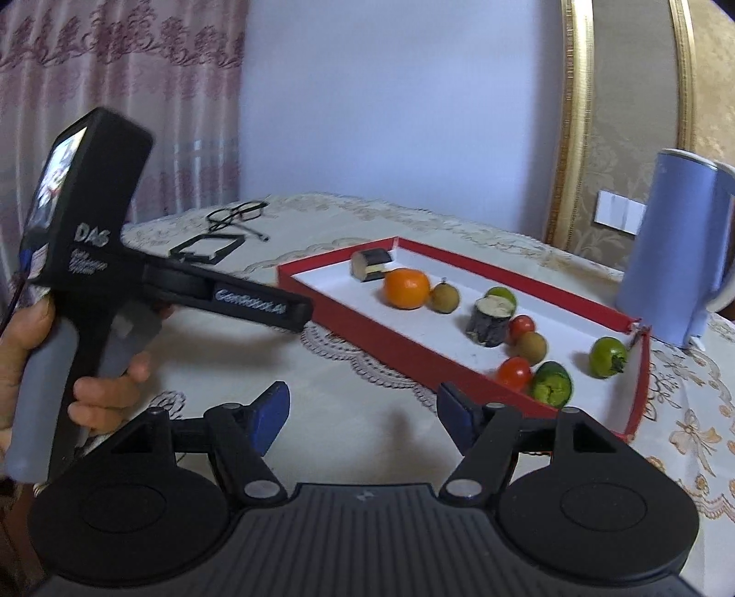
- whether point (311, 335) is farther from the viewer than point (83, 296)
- yes
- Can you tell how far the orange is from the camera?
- Estimated at 310 mm.
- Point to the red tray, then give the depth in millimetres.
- (391, 340), 230 mm
